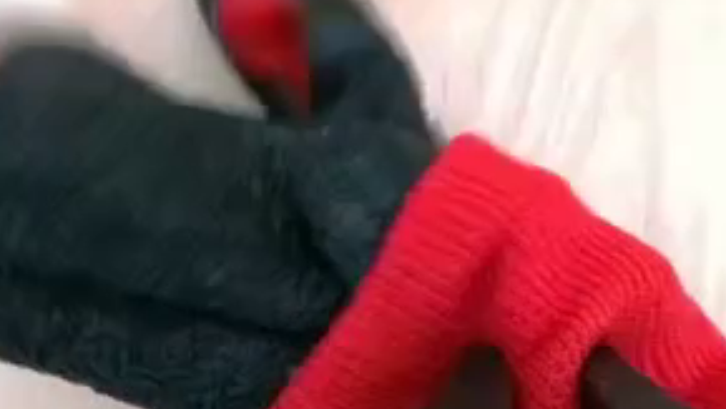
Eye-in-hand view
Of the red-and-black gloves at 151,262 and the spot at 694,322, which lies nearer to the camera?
The spot at 694,322.
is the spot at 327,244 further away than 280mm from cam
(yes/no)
No.
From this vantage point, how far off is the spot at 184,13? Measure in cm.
16.9cm.
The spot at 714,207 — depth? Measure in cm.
16.1cm.
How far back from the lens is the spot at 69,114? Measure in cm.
13.5cm.
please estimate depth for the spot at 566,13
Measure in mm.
166mm.
